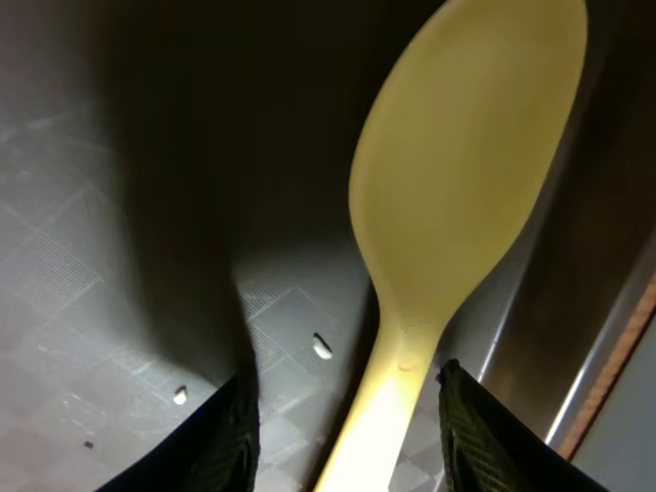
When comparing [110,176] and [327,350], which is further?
[327,350]

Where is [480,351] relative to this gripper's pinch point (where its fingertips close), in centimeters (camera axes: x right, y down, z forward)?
(3.2, -1.0, 0.5)

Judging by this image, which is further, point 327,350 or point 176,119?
point 327,350

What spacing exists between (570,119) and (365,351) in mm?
60

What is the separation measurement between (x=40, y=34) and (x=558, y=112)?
0.254ft

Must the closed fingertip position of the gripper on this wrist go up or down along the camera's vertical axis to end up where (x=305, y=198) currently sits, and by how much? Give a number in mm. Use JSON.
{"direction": "up", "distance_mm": 43}

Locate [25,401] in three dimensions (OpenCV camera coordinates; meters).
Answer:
(-0.060, 0.031, 0.089)

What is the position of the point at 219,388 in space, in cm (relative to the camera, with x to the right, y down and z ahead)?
(-2.3, 3.0, 9.4)

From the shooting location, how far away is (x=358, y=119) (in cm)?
7.3

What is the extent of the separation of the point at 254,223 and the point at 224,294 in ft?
0.052

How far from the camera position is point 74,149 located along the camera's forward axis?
0.227ft

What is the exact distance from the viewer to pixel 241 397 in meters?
0.085

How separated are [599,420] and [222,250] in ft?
0.370

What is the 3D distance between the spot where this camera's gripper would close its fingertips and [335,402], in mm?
6

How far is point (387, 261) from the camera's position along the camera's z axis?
3.04 inches

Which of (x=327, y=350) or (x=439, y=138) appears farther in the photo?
(x=327, y=350)

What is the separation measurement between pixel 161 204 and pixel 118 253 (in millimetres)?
12

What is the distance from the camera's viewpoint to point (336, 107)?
72 millimetres

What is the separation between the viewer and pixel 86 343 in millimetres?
85

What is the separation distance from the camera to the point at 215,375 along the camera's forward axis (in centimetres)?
9.3

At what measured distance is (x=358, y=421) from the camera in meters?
0.096

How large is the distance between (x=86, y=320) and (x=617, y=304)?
99 millimetres

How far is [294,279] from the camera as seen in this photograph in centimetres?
8.5

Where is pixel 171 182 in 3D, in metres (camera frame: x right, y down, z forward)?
(-0.026, -0.010, 0.074)

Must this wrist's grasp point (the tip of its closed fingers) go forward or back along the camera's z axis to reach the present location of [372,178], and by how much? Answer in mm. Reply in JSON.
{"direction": "back", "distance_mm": 24}
